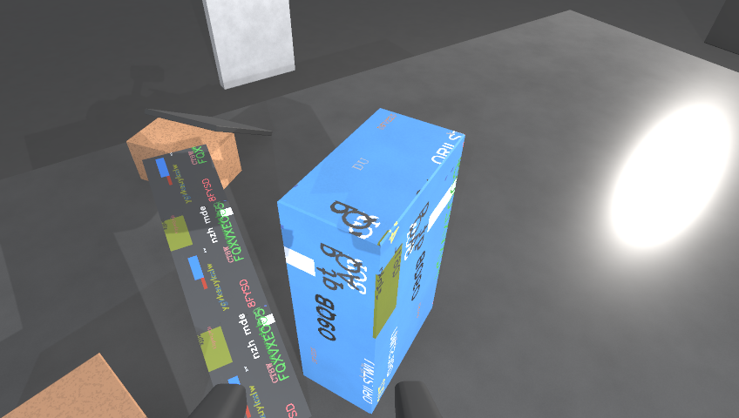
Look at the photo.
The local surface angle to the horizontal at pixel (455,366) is 0 deg.
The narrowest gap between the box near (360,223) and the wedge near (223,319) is 0.5 cm.
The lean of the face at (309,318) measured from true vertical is 0 deg.
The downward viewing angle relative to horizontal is 43 deg.
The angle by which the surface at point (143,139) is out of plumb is 90 deg.
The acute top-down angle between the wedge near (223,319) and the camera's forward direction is 29 deg.
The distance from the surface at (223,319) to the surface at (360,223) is 15.6 cm.
